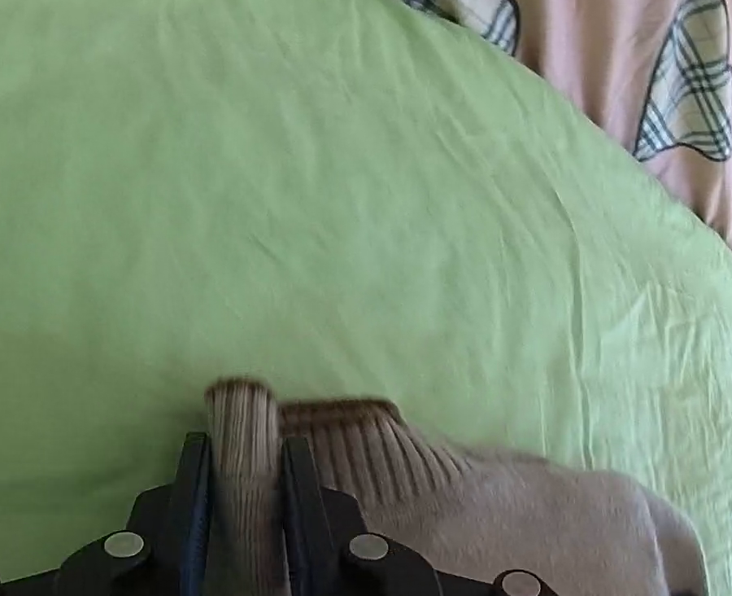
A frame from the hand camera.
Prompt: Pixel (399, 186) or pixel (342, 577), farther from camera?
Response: pixel (399, 186)

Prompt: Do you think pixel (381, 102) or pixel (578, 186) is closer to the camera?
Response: pixel (381, 102)

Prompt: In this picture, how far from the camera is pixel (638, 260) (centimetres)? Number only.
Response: 36.9

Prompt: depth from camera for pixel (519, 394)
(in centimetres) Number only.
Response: 20.9

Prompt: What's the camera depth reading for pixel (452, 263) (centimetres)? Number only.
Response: 20.8

